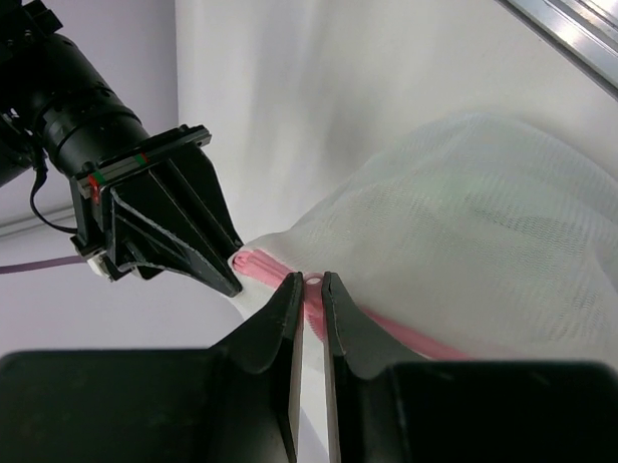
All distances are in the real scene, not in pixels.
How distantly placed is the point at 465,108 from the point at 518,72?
0.039 metres

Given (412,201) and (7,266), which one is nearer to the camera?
(412,201)

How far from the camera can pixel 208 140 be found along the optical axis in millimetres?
242

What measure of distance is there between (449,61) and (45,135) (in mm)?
252

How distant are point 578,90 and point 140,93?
70.9cm

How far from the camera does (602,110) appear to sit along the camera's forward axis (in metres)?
0.186

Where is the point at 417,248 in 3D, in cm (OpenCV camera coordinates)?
(6.1, 0.9, 21.8)

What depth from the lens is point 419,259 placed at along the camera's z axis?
215mm

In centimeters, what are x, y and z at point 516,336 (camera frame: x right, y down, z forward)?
(10.4, 5.2, 19.3)

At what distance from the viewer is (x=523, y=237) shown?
0.209 metres

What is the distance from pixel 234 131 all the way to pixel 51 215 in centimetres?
53.0

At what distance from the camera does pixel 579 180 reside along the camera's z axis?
0.203 meters

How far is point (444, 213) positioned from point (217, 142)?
0.490 m

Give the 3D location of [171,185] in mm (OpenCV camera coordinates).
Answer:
(-74, -24, 209)

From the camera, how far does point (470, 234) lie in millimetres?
217

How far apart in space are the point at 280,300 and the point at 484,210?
154 mm

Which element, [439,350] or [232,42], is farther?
[232,42]

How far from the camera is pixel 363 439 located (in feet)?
0.192

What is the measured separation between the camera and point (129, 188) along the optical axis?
197mm

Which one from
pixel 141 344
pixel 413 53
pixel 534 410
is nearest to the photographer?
pixel 534 410

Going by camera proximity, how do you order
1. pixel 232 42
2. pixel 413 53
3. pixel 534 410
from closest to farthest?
pixel 534 410 < pixel 413 53 < pixel 232 42

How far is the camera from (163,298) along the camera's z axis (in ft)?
2.669

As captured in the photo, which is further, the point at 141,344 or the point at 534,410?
the point at 141,344
